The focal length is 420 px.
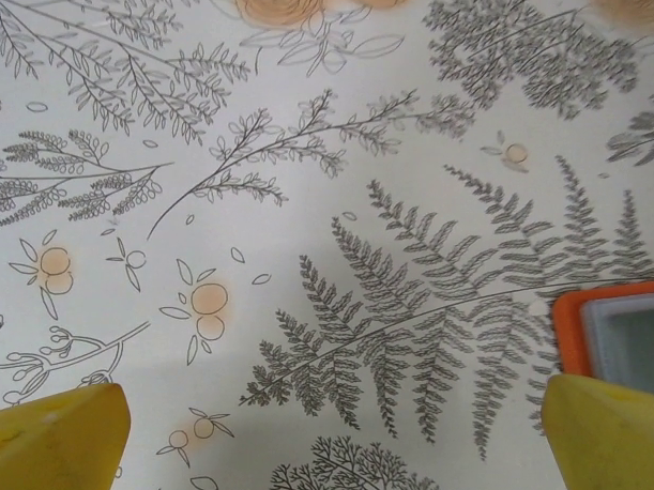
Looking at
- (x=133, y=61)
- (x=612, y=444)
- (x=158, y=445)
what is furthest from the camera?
(x=133, y=61)

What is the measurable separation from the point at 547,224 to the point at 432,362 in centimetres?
6.6

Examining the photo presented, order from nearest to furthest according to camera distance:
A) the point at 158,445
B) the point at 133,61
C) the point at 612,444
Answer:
the point at 612,444 → the point at 158,445 → the point at 133,61

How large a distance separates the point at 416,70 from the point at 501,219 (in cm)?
6.7

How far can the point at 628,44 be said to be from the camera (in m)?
0.166

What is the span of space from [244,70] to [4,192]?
10.1 cm

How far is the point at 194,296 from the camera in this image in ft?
0.484

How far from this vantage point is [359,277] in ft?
0.489

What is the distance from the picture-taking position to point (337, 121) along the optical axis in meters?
0.160

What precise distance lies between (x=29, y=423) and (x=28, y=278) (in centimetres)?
9.5

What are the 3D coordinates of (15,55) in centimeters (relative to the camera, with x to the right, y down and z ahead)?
(-12.3, -7.5, 16.4)

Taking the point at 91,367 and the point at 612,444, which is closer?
the point at 612,444

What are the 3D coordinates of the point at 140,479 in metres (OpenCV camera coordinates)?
(-0.062, 0.078, 0.137)

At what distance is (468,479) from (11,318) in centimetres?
16.7

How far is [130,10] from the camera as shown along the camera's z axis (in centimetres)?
16.8

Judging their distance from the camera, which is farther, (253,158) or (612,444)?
(253,158)

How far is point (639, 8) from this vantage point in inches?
6.66

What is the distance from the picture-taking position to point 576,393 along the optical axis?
3.22 inches

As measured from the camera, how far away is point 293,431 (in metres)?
0.140

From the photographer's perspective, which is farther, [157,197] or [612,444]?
[157,197]

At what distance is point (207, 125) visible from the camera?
0.521ft

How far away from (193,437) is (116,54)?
14.8 centimetres

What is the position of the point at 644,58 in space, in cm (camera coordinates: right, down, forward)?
(12.7, -7.4, 16.5)
